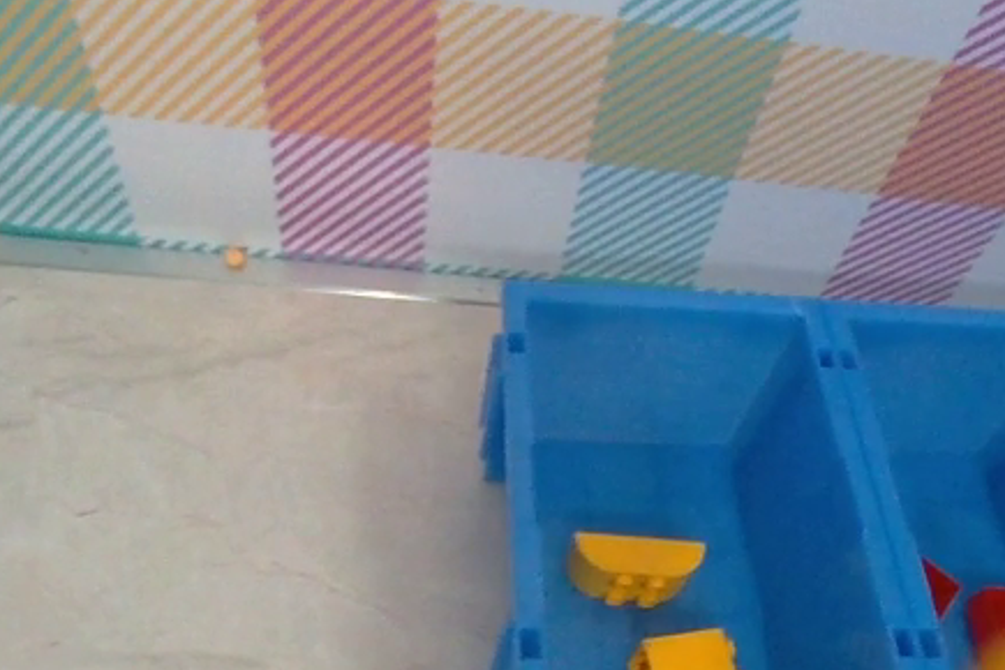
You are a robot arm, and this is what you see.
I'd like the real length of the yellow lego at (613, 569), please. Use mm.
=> about 58 mm
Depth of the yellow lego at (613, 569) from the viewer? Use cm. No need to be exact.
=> about 43 cm
